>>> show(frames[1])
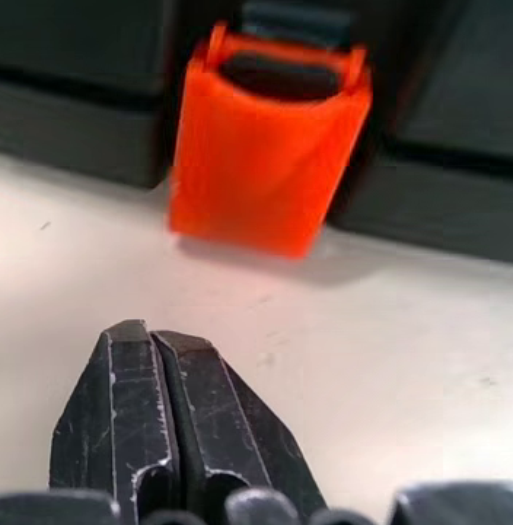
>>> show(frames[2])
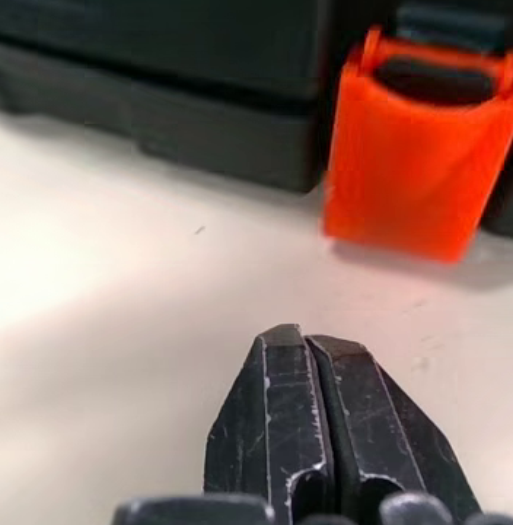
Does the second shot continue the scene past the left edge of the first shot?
Yes.
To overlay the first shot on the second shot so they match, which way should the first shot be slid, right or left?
Right.
